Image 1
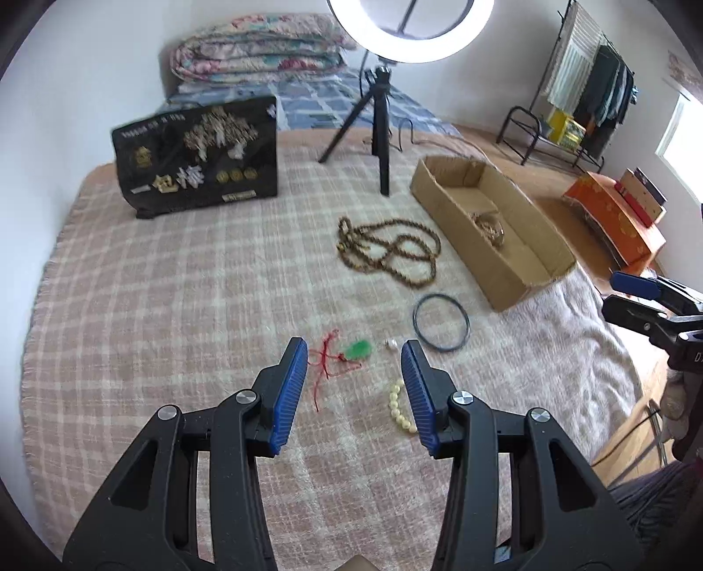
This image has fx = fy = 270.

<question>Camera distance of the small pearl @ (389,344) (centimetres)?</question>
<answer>About 25.5 cm from the camera.</answer>
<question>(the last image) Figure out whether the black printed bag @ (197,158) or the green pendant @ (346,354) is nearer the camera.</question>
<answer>The closer one is the green pendant.</answer>
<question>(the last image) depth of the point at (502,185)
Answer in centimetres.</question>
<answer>About 41.4 cm from the camera.</answer>
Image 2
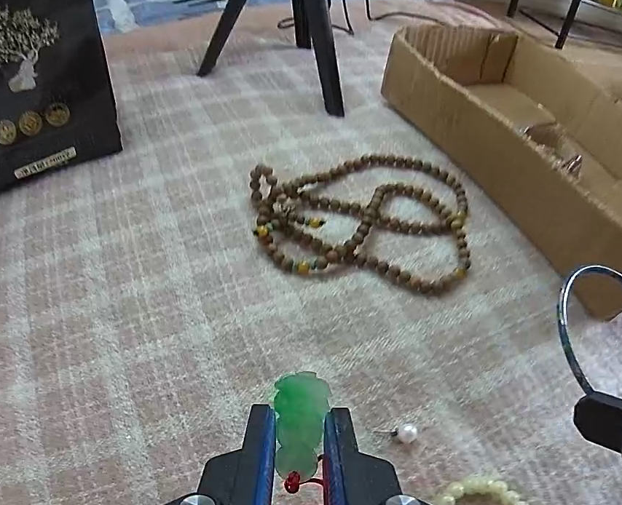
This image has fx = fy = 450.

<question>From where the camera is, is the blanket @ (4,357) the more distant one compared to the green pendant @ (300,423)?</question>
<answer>yep</answer>
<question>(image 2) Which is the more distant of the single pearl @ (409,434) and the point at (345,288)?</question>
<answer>The point at (345,288) is deeper.</answer>
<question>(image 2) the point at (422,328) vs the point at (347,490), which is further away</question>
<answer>Probably the point at (422,328).</answer>
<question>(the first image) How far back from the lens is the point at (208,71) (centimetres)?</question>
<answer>About 70.0 cm from the camera.</answer>
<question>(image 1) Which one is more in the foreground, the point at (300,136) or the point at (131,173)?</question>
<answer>The point at (131,173) is closer.</answer>
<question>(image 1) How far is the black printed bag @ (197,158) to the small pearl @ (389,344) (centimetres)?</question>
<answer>About 32.8 cm, straight-line.</answer>
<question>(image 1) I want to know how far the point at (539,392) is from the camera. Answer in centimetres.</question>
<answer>24.1 cm, roughly.</answer>
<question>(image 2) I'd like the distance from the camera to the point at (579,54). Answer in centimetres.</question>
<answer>Approximately 155.5 cm.</answer>
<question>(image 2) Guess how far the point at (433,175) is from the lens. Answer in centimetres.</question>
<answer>Depth: 30.0 cm.</answer>
